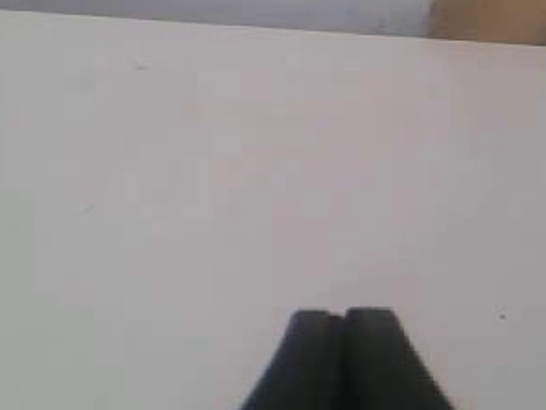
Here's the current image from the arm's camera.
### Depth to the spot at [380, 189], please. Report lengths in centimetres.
about 50.0 centimetres

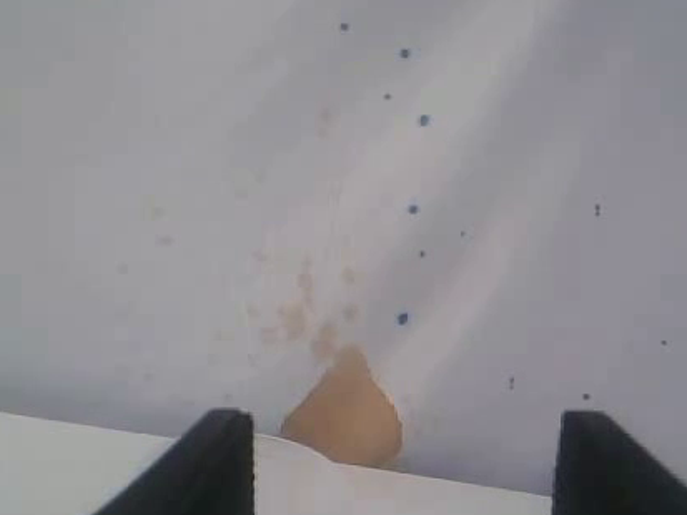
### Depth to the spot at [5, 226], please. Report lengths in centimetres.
about 69.2 centimetres

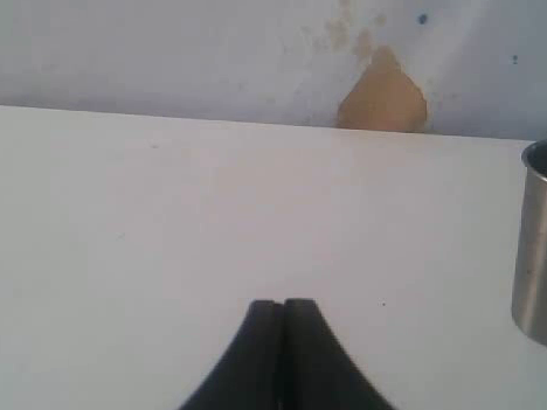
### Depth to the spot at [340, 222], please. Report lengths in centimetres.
about 50.5 centimetres

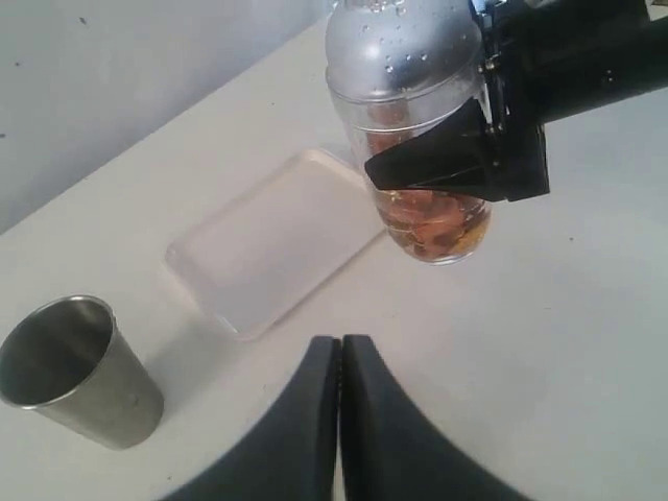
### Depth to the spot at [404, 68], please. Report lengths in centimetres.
about 26.1 centimetres

